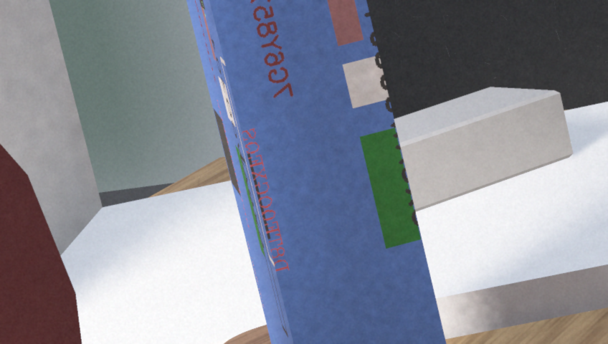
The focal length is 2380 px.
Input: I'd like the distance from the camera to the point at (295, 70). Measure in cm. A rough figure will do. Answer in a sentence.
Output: Looking through the camera, the point at (295, 70) is about 61 centimetres away.
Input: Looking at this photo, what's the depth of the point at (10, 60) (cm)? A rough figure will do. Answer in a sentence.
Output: In camera coordinates, the point at (10, 60) has a depth of 101 centimetres.
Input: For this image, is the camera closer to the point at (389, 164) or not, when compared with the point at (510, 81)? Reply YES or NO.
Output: YES
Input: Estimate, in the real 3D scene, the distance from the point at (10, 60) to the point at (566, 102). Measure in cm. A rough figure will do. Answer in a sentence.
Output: The real-world distance between the point at (10, 60) and the point at (566, 102) is approximately 42 centimetres.
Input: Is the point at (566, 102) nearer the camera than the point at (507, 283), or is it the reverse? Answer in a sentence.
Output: Weighing the point at (566, 102) against the point at (507, 283) for camera distance, the nearer is the point at (507, 283).
